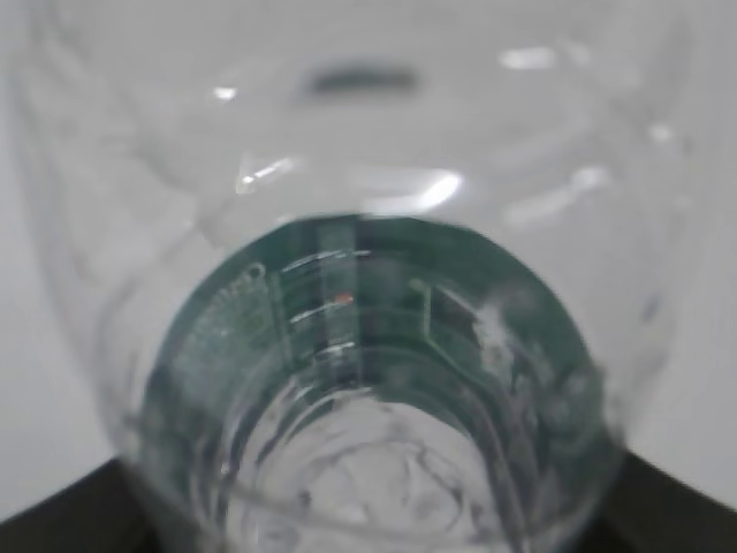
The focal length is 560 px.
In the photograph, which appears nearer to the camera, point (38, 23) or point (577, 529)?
point (577, 529)

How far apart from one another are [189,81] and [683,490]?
0.326 metres

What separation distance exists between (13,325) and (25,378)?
0.037 m

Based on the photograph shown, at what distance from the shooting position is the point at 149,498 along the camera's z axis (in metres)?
0.072

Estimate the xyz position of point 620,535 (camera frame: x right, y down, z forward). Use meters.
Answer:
(0.026, 0.030, 0.061)

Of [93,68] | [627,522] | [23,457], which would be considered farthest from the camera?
[93,68]

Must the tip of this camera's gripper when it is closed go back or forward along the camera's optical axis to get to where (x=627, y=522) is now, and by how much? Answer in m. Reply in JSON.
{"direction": "back", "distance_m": 0.058}

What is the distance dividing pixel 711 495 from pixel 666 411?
0.055 meters

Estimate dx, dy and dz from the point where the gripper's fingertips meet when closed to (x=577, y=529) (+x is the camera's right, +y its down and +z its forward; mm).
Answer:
(28, 10, -47)

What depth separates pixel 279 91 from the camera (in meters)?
0.332

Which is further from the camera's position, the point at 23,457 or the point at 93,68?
the point at 93,68

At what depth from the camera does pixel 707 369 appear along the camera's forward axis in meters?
0.344

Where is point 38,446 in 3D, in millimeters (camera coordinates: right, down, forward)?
(-166, 95, 284)

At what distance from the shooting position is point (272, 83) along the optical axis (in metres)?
0.333

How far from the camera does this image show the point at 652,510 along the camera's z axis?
66mm

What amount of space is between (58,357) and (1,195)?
0.138 meters

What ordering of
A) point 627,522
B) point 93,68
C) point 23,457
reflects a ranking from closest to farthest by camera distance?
point 627,522 < point 23,457 < point 93,68

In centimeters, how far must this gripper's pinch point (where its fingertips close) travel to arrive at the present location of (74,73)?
29.9

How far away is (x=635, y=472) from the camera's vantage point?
76 mm

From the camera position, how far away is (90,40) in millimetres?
326

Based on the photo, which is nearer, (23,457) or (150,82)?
(23,457)

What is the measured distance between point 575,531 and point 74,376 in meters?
0.323

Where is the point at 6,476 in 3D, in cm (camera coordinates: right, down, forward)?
(-17.0, 10.3, 26.4)

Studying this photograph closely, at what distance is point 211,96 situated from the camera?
1.093 ft

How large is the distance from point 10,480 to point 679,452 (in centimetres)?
37.2

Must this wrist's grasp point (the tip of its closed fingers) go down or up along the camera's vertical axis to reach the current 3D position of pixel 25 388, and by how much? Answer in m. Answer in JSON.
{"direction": "down", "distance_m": 0.045}

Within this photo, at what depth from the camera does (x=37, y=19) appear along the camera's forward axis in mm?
323
